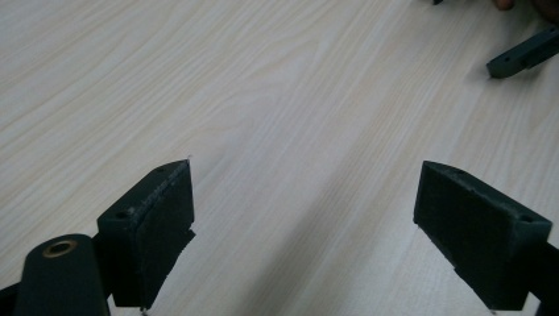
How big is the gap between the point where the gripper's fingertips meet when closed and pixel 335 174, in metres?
0.076

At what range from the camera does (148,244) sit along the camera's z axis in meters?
0.069

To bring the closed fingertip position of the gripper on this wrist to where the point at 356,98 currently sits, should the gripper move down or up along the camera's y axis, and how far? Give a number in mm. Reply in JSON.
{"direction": "up", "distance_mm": 52}

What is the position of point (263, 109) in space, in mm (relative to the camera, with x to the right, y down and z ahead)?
(-12, -35, 209)

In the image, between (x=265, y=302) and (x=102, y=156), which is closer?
(x=265, y=302)

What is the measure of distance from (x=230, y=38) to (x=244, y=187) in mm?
136

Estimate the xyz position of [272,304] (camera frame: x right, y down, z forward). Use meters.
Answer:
(-0.004, 0.078, 0.152)

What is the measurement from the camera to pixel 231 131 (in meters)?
0.201

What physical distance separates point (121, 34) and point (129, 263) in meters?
0.245

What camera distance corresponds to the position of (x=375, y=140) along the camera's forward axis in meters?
0.197

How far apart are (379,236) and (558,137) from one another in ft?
0.493

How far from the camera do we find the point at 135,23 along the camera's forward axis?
0.828 feet

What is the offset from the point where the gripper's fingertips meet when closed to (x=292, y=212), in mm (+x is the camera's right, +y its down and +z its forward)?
(-2, 26, 61)

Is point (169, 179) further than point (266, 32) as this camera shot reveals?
No

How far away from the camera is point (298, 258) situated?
16.2 centimetres

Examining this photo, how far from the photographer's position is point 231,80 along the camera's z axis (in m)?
0.221

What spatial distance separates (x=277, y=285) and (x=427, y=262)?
8.6 cm

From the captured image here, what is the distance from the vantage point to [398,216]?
173mm

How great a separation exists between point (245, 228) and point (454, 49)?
221mm

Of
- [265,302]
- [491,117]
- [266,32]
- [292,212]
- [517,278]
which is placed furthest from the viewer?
[266,32]

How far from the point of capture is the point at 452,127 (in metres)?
0.201

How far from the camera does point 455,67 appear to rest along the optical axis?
22.7 cm

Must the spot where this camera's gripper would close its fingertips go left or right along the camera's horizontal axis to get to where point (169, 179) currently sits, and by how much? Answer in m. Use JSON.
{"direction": "left", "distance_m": 0.041}

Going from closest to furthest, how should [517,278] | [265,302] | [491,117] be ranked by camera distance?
[517,278], [265,302], [491,117]

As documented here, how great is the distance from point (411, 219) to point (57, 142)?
0.787 ft

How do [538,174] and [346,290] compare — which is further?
[538,174]

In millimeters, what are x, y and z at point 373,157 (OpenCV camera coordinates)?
(63, -1, 191)
